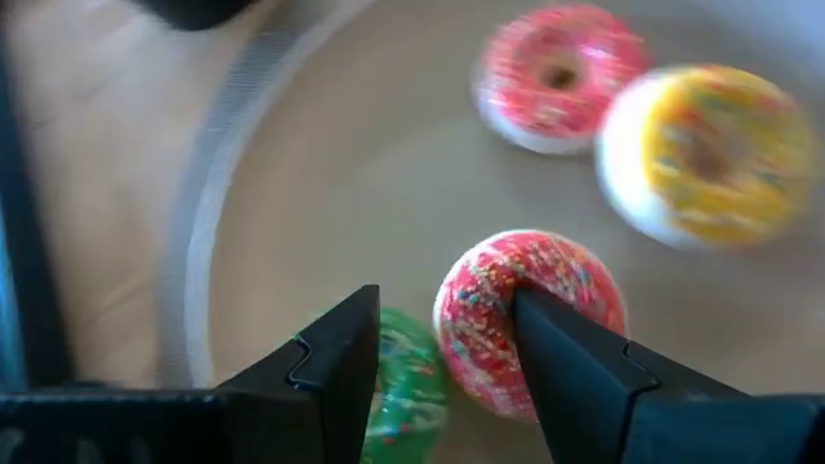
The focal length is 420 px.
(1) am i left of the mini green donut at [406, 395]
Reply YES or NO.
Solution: NO
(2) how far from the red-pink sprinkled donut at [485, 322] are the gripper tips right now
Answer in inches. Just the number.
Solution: 0.3
